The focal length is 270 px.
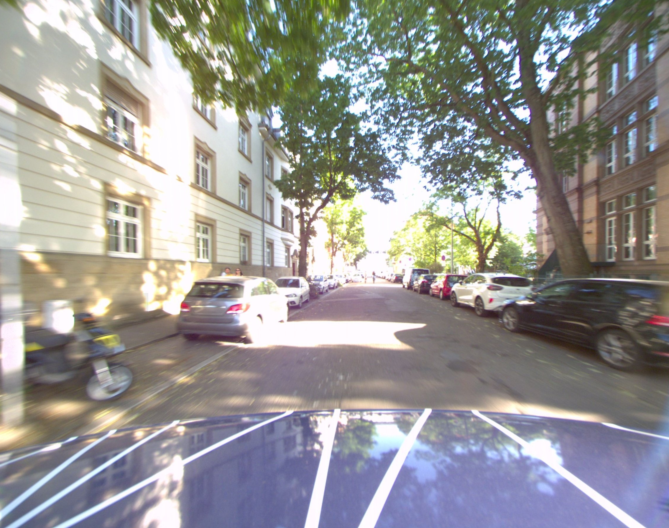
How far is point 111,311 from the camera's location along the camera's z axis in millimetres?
7287

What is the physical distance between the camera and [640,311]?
3.93m

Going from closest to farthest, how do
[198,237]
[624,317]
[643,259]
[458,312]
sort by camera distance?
[624,317], [458,312], [198,237], [643,259]

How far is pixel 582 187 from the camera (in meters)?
17.0

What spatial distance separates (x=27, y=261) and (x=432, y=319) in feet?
33.8

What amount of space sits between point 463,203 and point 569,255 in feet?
50.4

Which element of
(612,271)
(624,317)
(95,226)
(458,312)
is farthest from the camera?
(612,271)

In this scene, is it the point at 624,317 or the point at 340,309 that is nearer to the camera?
the point at 624,317

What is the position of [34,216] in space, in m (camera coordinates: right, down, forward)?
(-6.31, -0.99, 5.78)

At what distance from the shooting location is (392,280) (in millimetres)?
41686

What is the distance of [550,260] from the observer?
18099mm

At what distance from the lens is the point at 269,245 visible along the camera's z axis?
783 inches

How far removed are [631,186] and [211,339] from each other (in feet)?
65.5

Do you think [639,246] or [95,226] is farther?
[639,246]

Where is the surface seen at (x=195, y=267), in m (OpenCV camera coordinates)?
(-5.60, 0.16, 10.91)

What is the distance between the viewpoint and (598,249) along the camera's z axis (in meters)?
15.6

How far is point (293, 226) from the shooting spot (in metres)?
24.3

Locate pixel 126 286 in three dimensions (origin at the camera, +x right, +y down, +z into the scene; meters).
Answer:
(-5.98, 0.66, 7.76)

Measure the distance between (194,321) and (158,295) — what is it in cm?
430

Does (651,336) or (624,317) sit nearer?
(651,336)

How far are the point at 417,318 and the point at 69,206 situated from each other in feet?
32.7

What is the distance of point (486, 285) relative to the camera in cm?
860

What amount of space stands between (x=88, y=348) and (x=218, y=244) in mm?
9836
